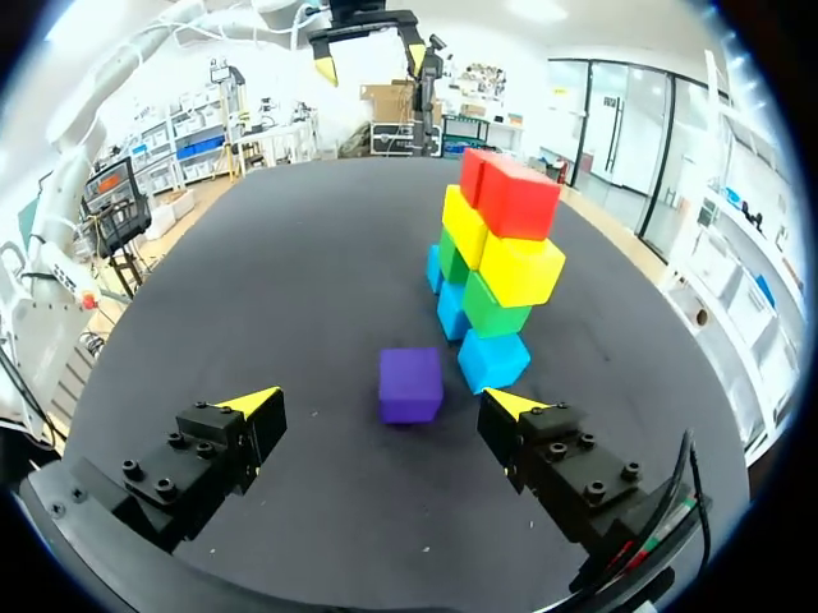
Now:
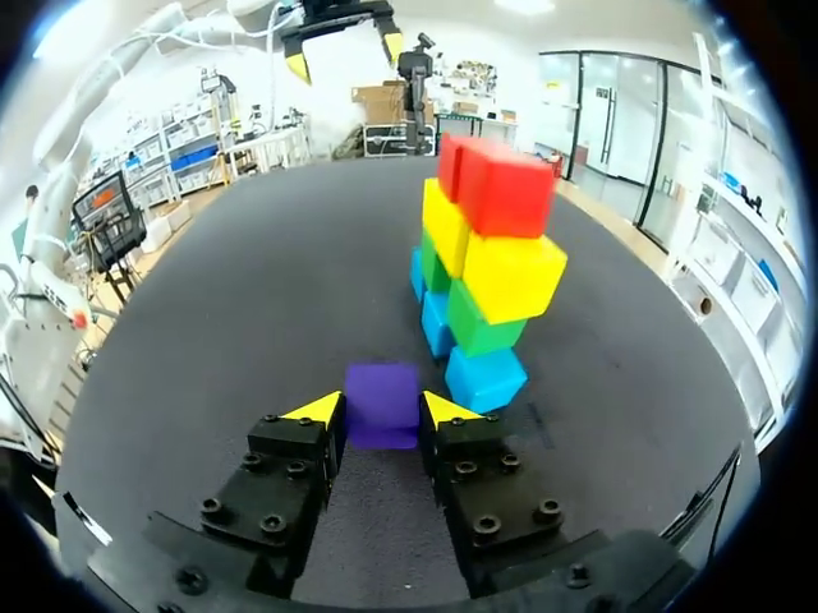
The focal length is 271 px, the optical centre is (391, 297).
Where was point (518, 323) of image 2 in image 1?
[524, 309]
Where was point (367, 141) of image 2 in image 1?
[374, 138]
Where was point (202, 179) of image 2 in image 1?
[207, 169]
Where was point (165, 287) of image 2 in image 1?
[184, 272]
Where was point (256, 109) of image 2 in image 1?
[265, 102]
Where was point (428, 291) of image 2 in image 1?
[446, 281]
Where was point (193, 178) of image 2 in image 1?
[198, 167]
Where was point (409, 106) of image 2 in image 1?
[418, 106]
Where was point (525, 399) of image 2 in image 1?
[529, 379]
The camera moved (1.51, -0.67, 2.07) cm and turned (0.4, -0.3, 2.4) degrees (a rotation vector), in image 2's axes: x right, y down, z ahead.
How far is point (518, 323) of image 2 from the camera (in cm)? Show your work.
Match in image 1: (524, 309)
Lens distortion: too large to triangulate
Estimated depth ≈ 11.4 cm
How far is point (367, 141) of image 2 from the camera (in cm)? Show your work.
Match in image 1: (374, 138)
Lens distortion: too large to triangulate
Estimated depth ≈ 313.8 cm
